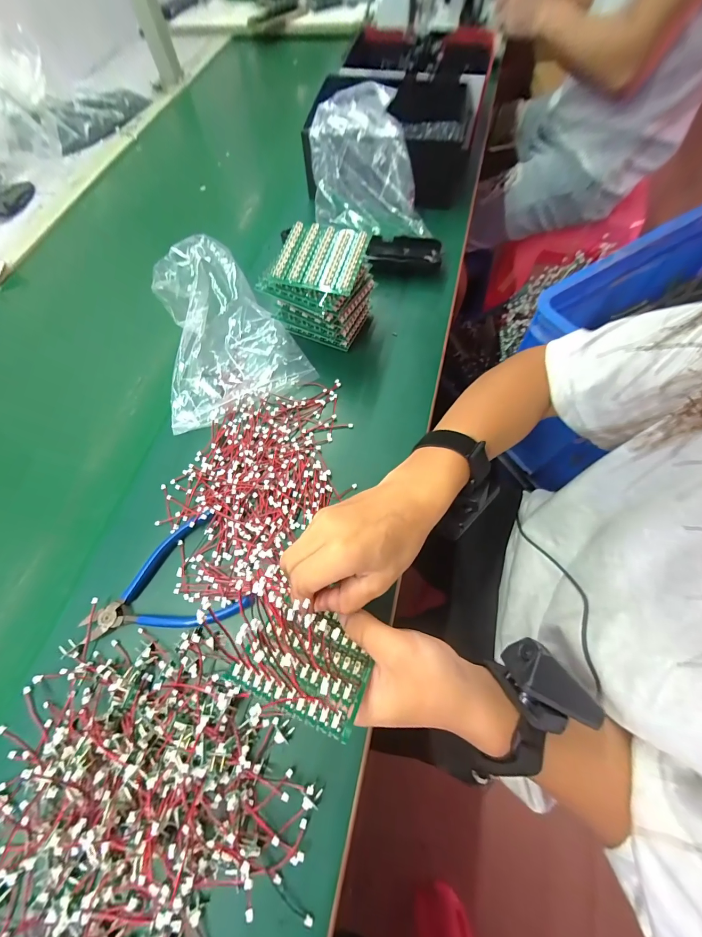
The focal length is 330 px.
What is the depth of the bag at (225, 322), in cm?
39.7
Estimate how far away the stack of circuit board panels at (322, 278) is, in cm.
38.4
